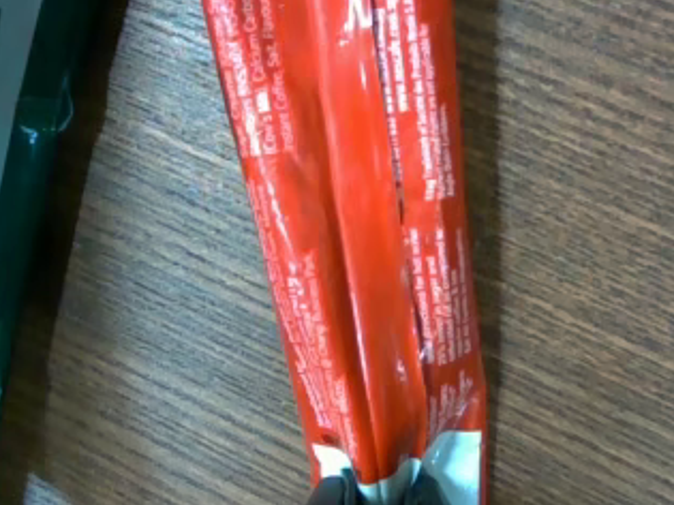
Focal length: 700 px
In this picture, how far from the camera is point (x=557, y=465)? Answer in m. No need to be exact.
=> around 0.09 meters
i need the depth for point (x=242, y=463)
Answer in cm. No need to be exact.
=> around 11 centimeters
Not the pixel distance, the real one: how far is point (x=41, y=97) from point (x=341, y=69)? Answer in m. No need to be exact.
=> around 0.04 meters
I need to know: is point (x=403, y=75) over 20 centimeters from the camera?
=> no
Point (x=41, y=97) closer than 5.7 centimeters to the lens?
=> no
